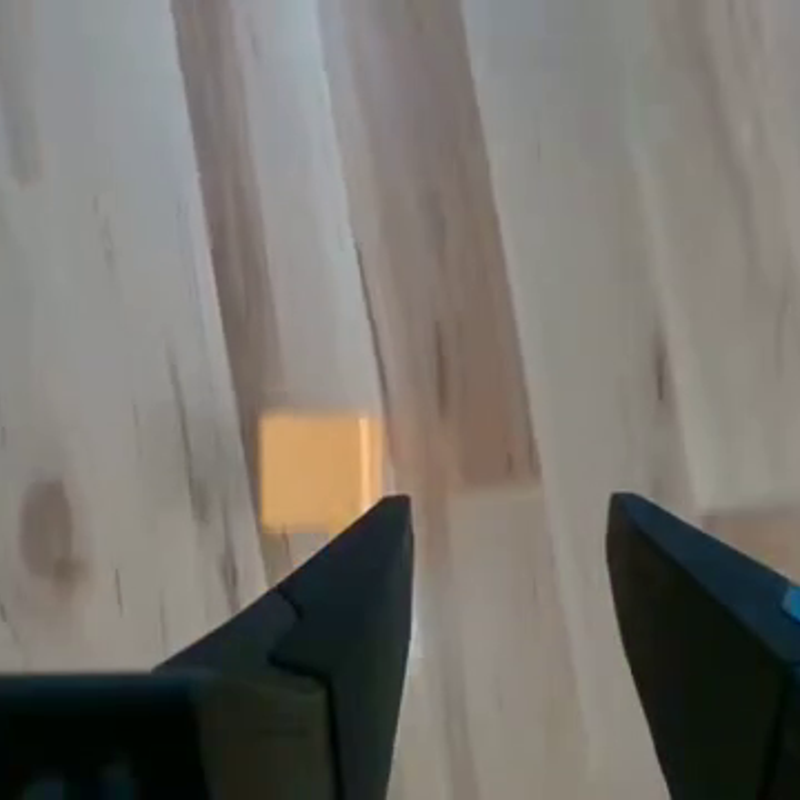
Ignoring sideways offset, the orange cube is ahead of the fingertips along the gripper's axis by 0.073 m.
Taken left-right from the claw, the orange cube is located 0.045 m to the left.
